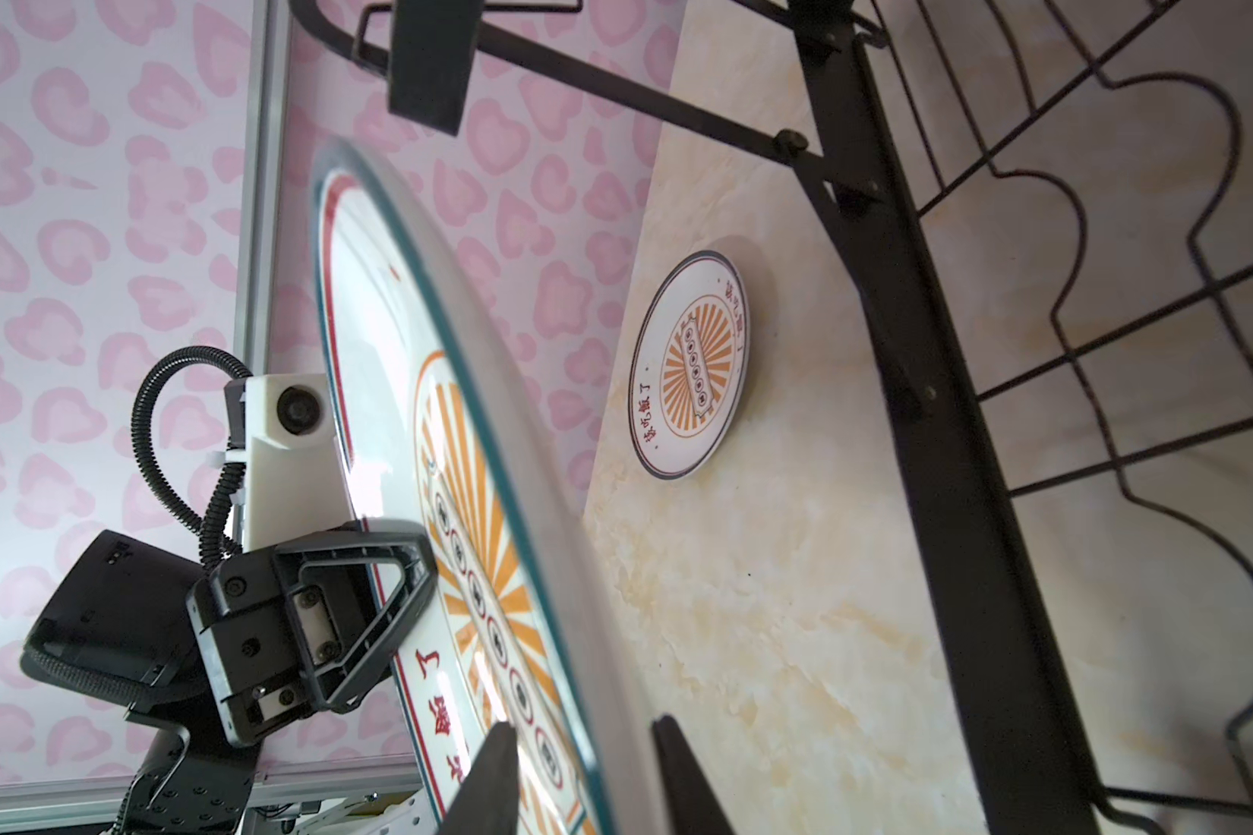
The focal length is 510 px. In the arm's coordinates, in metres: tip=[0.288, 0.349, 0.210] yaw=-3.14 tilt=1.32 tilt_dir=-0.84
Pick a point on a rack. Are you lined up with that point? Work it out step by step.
Rack: at (1045, 792)
Going straight down, the gripper lands at: (1172, 717)
Offset right in the image ≈ -0.015 m
Offset up in the image ≈ -0.020 m
Image right, in the arm's axes = (cos(yaw), sin(yaw)) = (cos(-3.14), sin(-3.14)) = (-1.000, -0.002)
Image up, in the arm's axes = (-sin(yaw), cos(yaw)) = (0.002, -1.000)
Move = offset right * image right + offset up * image up = -0.015 * (-1.000, -0.002) + (-0.020) * (0.002, -1.000) = (0.015, 0.020) m
Target = tip + move = (0.288, 0.349) + (0.015, 0.020) = (0.303, 0.369) m
Length of the move = sqrt(0.015^2 + 0.020^2) = 0.025 m
Lined up (within 0.02 m)? 0.025 >= 0.02, so no
